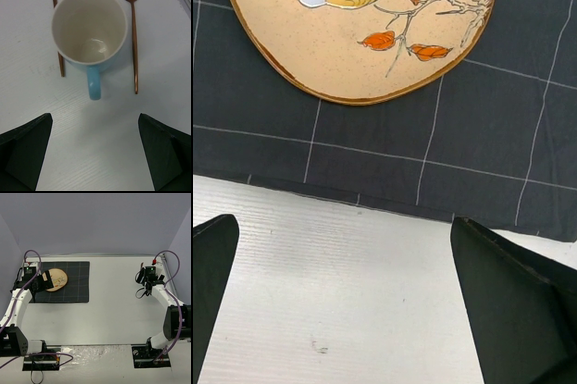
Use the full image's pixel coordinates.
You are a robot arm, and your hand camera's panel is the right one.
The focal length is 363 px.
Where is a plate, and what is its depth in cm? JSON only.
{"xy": [361, 19], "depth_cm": 27.2}
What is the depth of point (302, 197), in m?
0.299
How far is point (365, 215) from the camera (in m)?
0.310
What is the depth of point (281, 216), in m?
0.299
